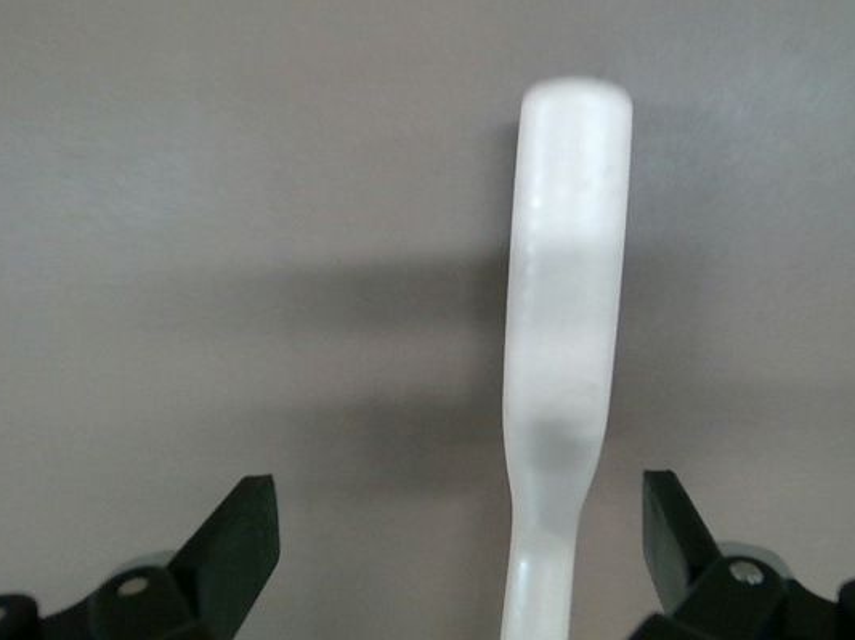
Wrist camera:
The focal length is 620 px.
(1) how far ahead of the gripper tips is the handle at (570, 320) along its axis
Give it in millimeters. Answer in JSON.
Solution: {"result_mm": 34}
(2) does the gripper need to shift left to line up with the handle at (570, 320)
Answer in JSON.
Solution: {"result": false}
